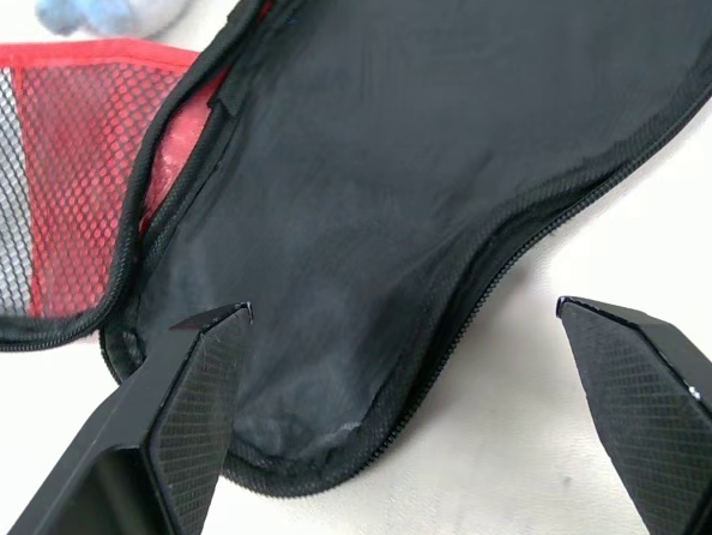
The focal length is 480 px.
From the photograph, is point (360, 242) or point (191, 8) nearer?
point (360, 242)

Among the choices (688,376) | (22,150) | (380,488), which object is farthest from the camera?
(22,150)

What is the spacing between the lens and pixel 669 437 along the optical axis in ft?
0.229

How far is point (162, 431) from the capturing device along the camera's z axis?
2.45 inches

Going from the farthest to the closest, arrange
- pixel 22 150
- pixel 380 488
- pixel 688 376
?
pixel 22 150
pixel 380 488
pixel 688 376

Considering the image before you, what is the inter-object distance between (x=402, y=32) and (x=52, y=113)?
148 millimetres

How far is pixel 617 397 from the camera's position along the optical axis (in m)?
0.083

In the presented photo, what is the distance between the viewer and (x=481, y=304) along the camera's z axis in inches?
5.77

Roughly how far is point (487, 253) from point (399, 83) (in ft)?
0.261

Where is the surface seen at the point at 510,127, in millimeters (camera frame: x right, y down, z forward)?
(54, -49, 167)

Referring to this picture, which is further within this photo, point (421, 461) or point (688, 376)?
point (421, 461)

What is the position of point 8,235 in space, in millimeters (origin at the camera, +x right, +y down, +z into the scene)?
(-142, -13, 190)

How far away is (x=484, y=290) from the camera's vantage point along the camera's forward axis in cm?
14.6

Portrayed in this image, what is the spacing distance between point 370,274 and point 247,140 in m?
0.077

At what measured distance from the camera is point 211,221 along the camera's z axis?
0.600 feet

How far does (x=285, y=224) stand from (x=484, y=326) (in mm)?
80

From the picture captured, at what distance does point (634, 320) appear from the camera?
81mm

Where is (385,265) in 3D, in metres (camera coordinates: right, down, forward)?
(0.010, -0.001, 0.161)

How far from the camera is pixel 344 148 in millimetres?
181

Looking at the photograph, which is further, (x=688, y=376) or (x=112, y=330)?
(x=112, y=330)

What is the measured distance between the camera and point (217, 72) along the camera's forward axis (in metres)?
0.193

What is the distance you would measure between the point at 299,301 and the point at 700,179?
13.8cm

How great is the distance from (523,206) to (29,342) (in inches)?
7.49
